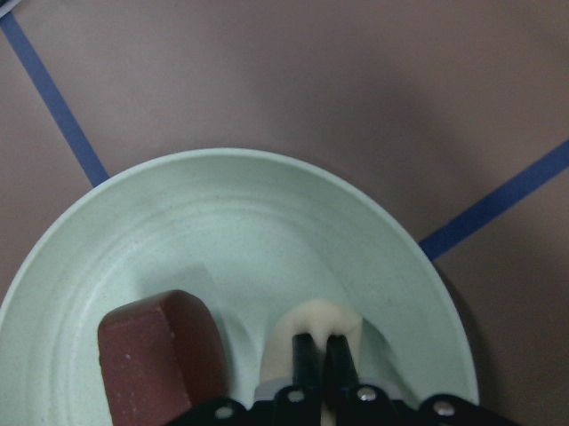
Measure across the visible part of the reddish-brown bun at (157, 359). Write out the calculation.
True size ≈ 4.5 cm
Endpoints: (101, 373), (222, 345)
Size in the image = √((222 - 101)² + (373 - 345)²) = 124 px
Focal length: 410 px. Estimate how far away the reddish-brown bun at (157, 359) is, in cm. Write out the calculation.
Depth = focal length · true size / size in the image = 410 · 4.5 / 124 = 14.9 cm
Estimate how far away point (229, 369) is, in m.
0.180
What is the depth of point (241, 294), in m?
0.184
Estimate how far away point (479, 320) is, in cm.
17.2
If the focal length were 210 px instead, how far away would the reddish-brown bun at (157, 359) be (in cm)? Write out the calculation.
Depth = focal length · true size / size in the image = 210 · 4.5 / 124 = 7.6 cm
